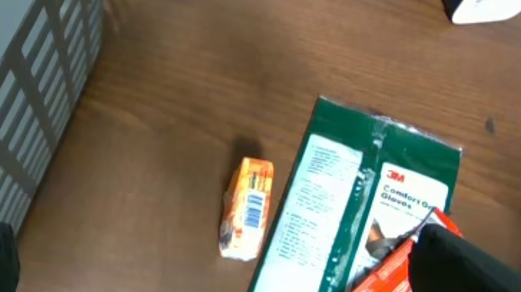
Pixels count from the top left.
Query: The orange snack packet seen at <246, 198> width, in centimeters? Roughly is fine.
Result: 4
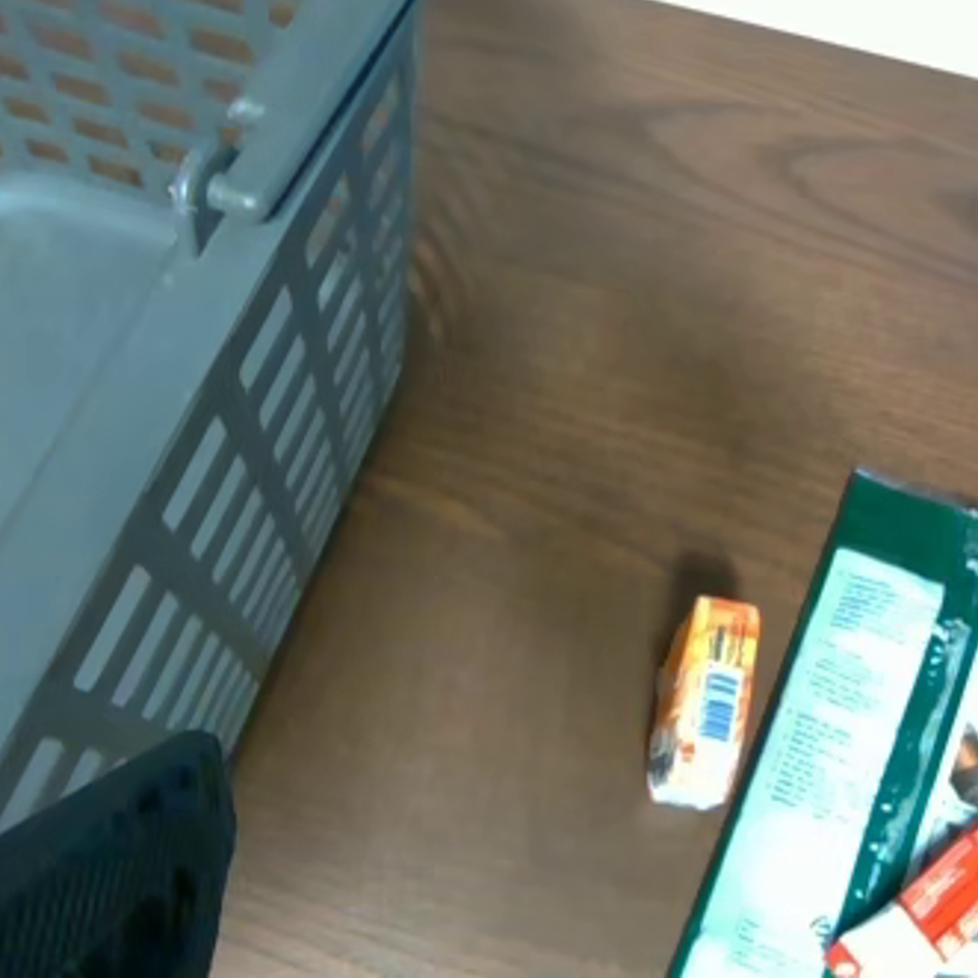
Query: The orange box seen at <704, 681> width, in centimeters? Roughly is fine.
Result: 4
